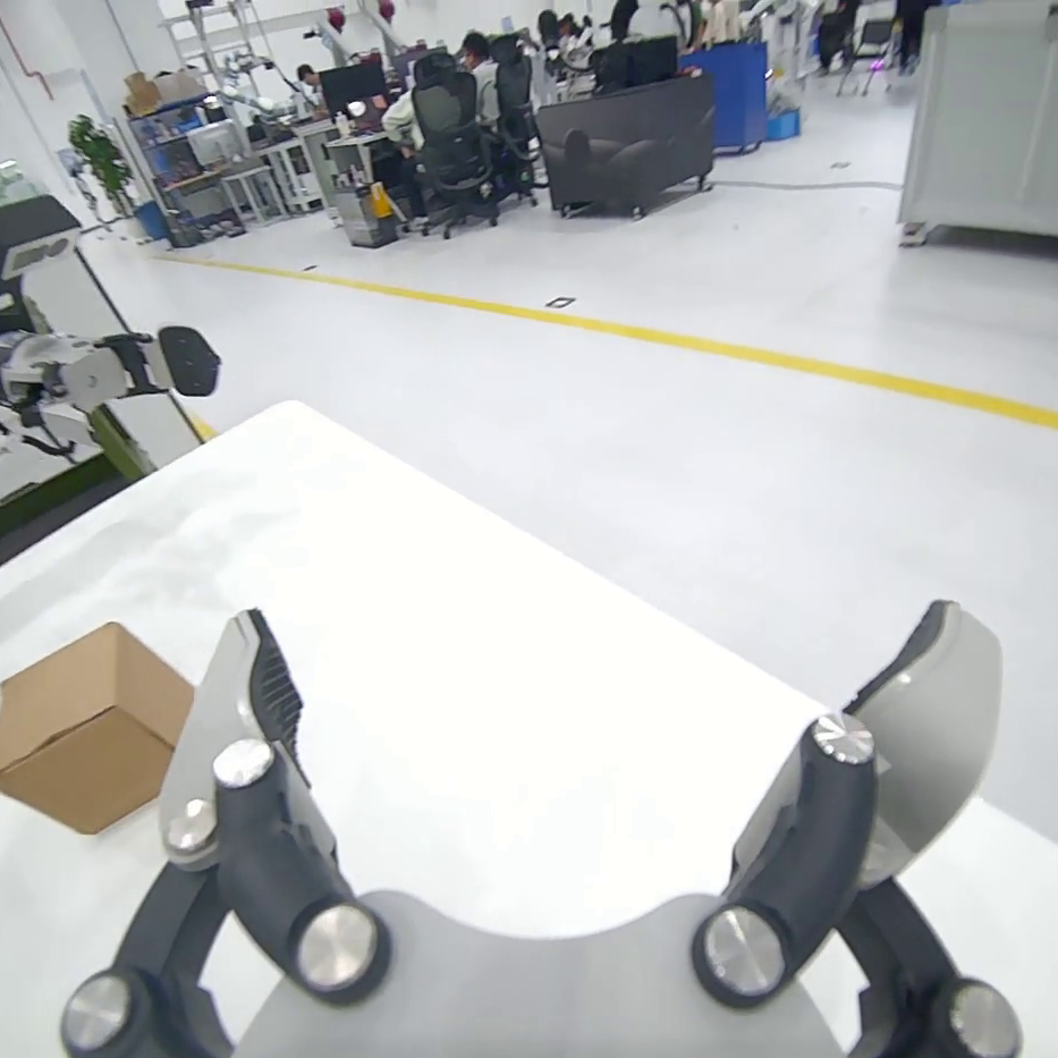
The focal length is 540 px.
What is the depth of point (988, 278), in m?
2.063
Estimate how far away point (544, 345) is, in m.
2.213
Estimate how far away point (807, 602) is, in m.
1.110
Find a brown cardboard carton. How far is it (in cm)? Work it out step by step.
Location: (87, 729)
Opposite edges: (42, 811), (131, 636)
Apparent size = sqrt((131 - 42)^2 + (811 - 636)^2) = 196 px
Actual size: about 11.2 cm
Depth = focal length * actual size / apparent size = 540 * 11.2 / 196 = 30.9 cm
